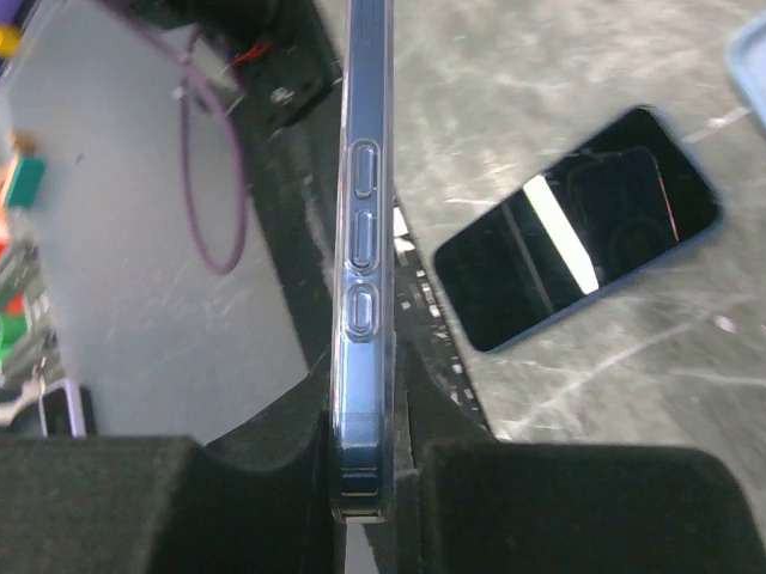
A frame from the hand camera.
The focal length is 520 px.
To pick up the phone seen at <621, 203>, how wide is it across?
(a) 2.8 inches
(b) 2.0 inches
(a) 2.8 inches

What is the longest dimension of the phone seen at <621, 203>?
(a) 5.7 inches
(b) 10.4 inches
(a) 5.7 inches

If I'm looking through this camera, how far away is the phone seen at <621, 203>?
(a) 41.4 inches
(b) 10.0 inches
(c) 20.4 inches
(b) 10.0 inches

